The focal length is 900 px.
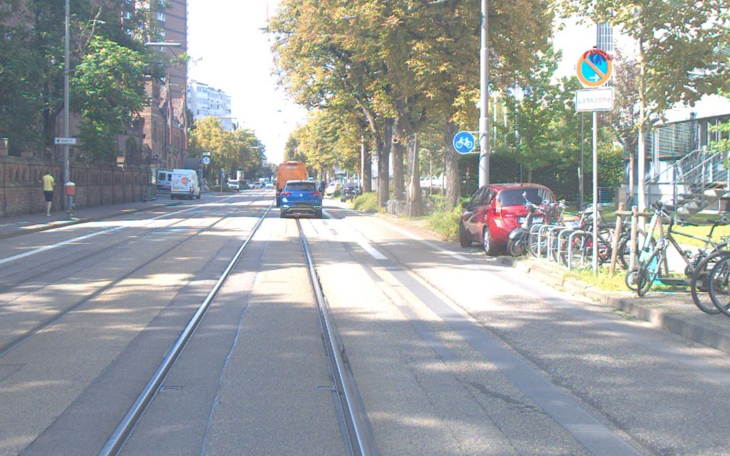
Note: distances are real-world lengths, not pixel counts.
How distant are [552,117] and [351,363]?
33.9 metres

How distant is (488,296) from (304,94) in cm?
4114

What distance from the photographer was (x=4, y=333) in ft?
29.1

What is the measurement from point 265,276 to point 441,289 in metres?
2.89

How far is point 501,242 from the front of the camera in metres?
19.8

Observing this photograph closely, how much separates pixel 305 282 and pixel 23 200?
25343mm

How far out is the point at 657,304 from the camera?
442 inches

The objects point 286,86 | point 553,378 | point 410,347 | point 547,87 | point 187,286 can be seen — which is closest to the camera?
point 553,378

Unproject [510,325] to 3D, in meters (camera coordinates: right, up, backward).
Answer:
(1.56, -1.00, -9.85)

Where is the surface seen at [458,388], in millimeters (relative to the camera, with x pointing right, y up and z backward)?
(685, -1118, -6704)

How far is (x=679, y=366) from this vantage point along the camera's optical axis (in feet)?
26.3

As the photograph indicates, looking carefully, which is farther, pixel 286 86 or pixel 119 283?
pixel 286 86

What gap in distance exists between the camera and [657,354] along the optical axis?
8.59m

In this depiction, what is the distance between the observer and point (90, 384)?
21.9 feet

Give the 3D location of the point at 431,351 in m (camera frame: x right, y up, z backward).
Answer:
(0.59, -1.06, -8.17)

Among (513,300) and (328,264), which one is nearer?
(513,300)

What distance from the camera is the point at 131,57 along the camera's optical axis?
46385 millimetres

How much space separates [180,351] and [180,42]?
1375 inches

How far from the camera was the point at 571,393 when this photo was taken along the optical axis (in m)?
6.71

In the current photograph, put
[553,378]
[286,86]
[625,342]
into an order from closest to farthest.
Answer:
[553,378] < [625,342] < [286,86]

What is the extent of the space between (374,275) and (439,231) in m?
12.4

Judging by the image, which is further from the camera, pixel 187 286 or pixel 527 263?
pixel 527 263

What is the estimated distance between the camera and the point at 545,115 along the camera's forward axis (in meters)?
39.4
